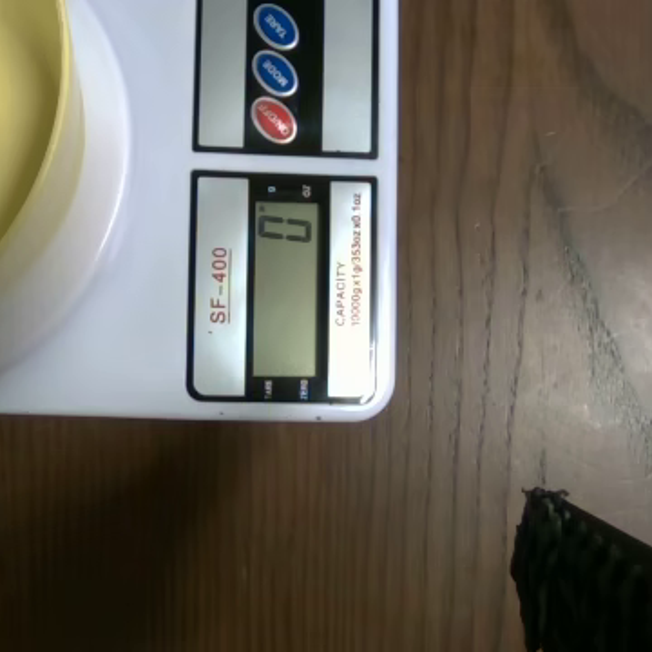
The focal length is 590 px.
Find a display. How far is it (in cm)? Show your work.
Location: (285, 220)
Edge pixels: (284, 376), (287, 204)
Size in pixels = sqrt((287 - 284)^2 + (376 - 204)^2) = 172 px
Physical size: about 5.1 cm
Distance from the camera = focal length * physical size / size in pixels = 590 * 5.1 / 172 = 17.5 cm
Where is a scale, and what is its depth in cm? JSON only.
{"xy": [212, 274], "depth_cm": 17.5}
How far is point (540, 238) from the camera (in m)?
0.188
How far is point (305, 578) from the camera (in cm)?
18.7
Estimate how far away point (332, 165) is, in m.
0.178
